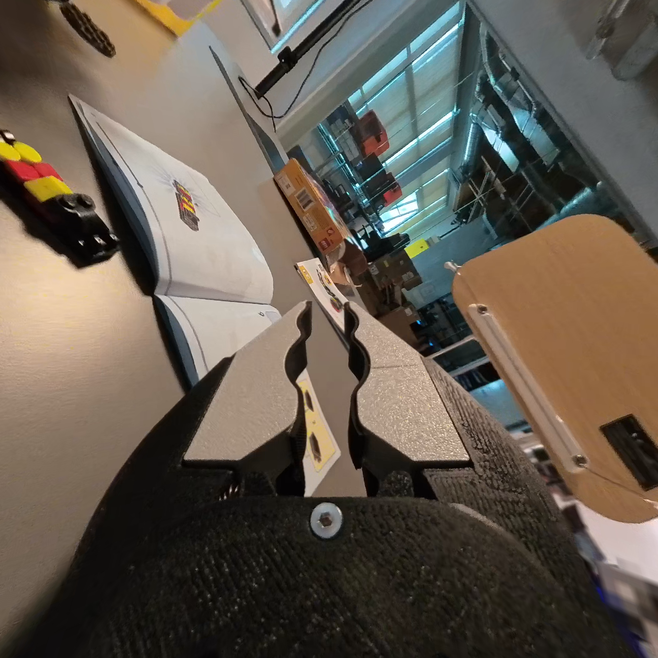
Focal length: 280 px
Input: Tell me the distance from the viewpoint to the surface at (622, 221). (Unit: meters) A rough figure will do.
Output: Its depth is about 2.84 m.
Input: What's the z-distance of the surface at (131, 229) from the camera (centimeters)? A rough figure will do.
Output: 15 cm.
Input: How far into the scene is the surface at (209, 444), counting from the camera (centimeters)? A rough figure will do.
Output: Roughly 7 cm from the viewpoint.
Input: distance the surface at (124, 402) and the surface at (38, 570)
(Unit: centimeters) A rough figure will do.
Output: I get 5 cm.
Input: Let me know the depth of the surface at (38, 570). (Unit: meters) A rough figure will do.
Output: Looks like 0.07 m.
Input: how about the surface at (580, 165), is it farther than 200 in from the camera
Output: No
